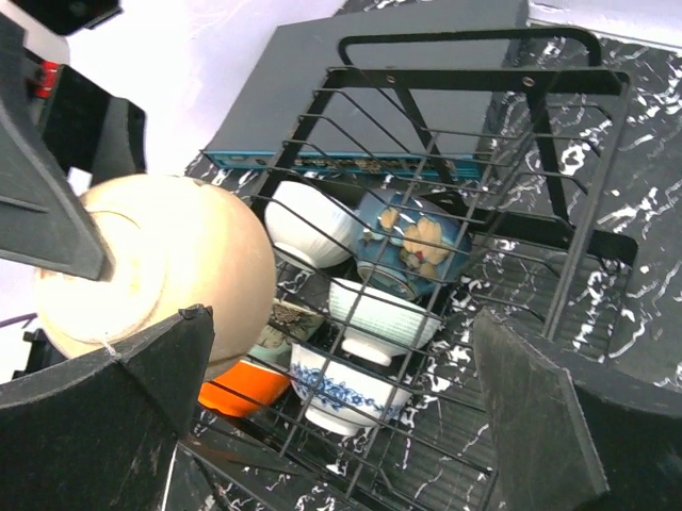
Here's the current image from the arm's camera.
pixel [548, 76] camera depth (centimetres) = 25.3
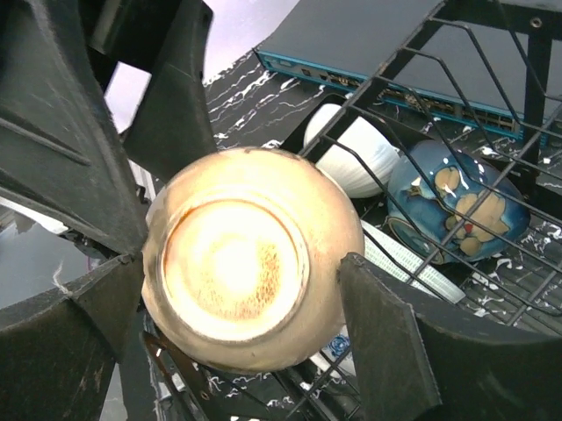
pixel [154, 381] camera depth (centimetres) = 47.8
